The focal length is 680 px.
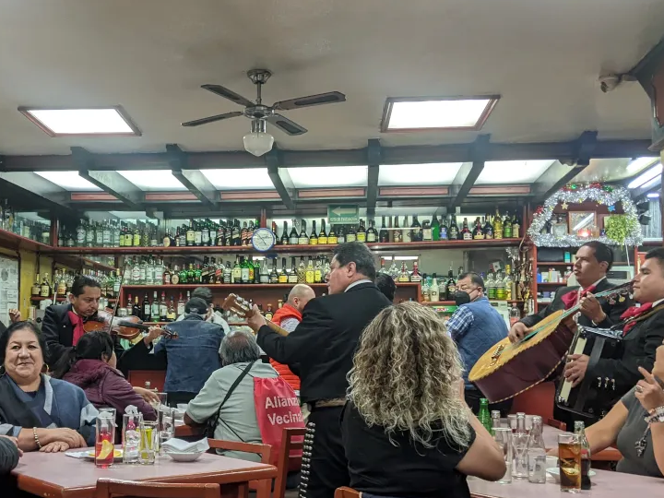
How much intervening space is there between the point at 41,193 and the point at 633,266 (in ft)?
23.6

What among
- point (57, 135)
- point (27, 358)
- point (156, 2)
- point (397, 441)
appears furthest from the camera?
point (57, 135)

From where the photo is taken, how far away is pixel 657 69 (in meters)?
4.62

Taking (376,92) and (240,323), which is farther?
(240,323)

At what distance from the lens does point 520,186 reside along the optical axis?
846 centimetres

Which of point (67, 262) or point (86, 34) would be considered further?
point (67, 262)

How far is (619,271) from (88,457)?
6.41 metres

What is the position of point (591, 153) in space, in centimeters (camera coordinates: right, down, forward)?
(247, -91, 650)

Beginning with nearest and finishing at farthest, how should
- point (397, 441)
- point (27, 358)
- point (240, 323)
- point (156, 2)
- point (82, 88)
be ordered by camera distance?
1. point (397, 441)
2. point (27, 358)
3. point (156, 2)
4. point (82, 88)
5. point (240, 323)

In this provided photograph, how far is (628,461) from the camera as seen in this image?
260cm

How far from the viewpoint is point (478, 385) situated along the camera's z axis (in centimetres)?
372

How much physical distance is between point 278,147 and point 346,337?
395cm

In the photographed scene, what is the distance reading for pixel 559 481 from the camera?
2225 mm

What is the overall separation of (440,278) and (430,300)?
0.43 meters

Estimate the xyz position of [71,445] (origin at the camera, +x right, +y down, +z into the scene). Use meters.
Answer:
(-1.11, 0.84, 2.93)

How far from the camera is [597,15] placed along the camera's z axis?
407cm

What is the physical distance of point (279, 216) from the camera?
9.20 meters

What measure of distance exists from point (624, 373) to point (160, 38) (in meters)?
3.32

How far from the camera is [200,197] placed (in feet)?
27.2

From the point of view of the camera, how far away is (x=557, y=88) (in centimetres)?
523

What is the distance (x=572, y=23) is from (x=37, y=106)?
411cm

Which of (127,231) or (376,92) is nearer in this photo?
(376,92)

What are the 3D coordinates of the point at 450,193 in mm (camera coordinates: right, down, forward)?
(1493, -702, 8608)
